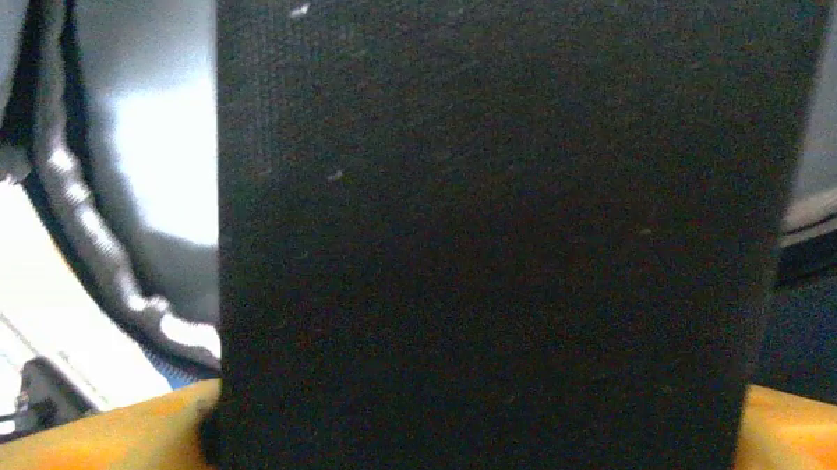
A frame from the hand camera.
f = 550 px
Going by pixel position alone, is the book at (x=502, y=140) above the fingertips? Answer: Yes.
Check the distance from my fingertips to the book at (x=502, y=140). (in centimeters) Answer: Approx. 5.3 centimeters.
